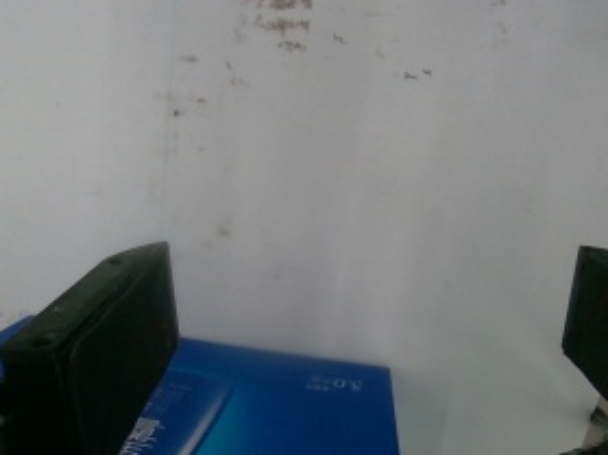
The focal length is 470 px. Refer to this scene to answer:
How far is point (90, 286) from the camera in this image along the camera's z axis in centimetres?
8.0

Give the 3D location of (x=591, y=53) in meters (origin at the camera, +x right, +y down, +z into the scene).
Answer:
(0.158, -0.096, 0.253)

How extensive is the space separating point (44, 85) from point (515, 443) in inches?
14.86

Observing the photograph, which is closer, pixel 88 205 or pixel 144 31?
pixel 144 31

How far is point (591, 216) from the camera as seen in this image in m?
0.27

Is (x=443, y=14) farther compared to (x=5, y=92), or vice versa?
(x=5, y=92)

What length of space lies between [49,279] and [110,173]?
8.6 centimetres

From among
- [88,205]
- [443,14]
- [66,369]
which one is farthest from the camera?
[88,205]

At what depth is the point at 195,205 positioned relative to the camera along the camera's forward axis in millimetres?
295

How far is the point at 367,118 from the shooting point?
0.27m

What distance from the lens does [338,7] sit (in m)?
0.26

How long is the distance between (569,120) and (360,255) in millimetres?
143

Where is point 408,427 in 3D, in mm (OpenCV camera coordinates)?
(71, 136, 314)

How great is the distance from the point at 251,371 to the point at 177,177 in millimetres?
126

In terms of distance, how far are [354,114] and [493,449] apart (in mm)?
242

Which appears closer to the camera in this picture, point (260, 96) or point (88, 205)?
point (260, 96)

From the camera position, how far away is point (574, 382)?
0.30 metres

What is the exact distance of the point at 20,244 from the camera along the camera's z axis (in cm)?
31.4

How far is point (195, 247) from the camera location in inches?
11.87

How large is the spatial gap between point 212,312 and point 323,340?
2.94 inches

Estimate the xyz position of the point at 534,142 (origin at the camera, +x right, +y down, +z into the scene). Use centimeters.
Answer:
(13.3, -4.9, 26.7)

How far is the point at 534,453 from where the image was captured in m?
0.31

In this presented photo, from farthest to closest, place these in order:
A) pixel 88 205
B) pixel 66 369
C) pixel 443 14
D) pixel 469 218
pixel 88 205 → pixel 469 218 → pixel 443 14 → pixel 66 369
